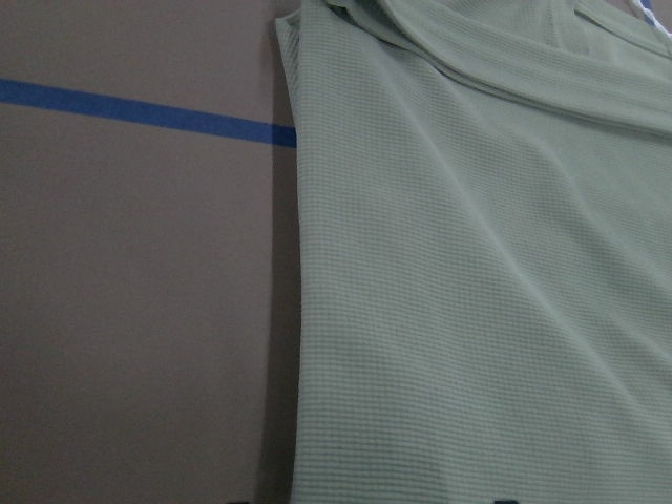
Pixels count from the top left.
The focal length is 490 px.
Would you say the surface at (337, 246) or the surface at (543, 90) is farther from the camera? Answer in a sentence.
Given the surface at (337, 246) and the surface at (543, 90), the farther one from the lens is the surface at (543, 90).
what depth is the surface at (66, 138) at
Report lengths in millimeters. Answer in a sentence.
From the viewpoint of this photo, the surface at (66, 138) is 181 millimeters away.
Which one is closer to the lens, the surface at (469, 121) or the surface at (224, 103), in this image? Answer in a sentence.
Between the surface at (469, 121) and the surface at (224, 103), the lens is nearest to the surface at (224, 103).
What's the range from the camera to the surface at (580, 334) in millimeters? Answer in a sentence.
The surface at (580, 334) is at a depth of 219 millimeters.
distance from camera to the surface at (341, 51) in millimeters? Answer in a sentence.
Along the camera's viewing axis, the surface at (341, 51) is 230 millimeters out.
